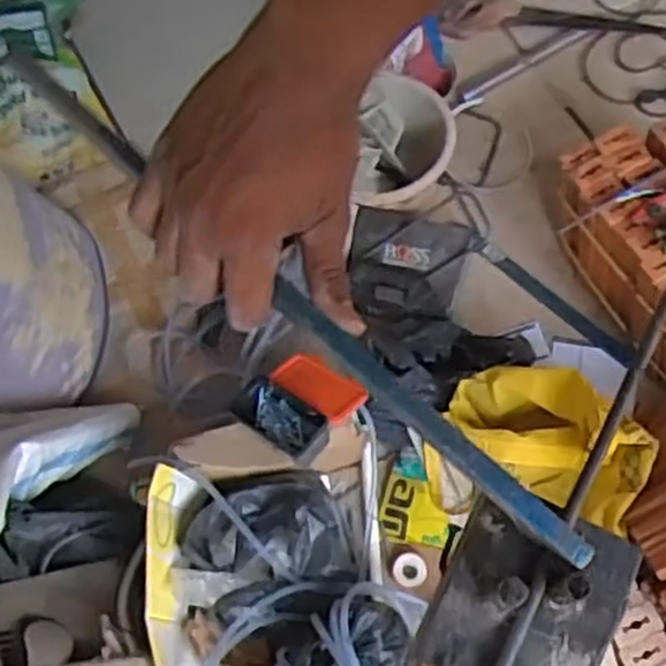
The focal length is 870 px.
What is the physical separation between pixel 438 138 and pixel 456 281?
318 mm

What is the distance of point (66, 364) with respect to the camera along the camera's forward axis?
4.855 feet

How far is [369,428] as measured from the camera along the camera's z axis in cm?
137.4

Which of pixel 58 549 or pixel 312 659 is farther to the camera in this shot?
pixel 58 549

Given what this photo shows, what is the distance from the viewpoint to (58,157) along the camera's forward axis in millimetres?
1720

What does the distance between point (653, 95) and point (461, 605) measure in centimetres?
149.3

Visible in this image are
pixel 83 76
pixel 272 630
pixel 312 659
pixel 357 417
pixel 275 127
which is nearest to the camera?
pixel 275 127

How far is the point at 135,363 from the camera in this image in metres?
1.562

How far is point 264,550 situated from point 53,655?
1.106 feet

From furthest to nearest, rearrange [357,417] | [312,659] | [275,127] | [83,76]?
[83,76] > [357,417] > [312,659] > [275,127]

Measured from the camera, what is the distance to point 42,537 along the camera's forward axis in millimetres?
1234

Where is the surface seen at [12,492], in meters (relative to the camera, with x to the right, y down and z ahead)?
(-0.433, 0.219, 1.215)

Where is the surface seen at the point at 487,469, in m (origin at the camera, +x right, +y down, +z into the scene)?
(0.069, 0.061, 0.378)

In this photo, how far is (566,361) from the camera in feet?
4.695

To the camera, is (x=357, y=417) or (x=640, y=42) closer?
(x=357, y=417)

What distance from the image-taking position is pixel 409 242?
58.48 inches

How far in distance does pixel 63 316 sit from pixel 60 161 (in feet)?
1.238

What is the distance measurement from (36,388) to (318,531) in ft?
1.770

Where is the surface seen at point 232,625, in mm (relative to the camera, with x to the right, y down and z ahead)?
(-135, 395, 1163)

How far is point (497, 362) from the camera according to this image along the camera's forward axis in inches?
51.87

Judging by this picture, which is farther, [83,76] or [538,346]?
[83,76]

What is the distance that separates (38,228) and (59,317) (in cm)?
14.8

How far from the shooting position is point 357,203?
4.838ft
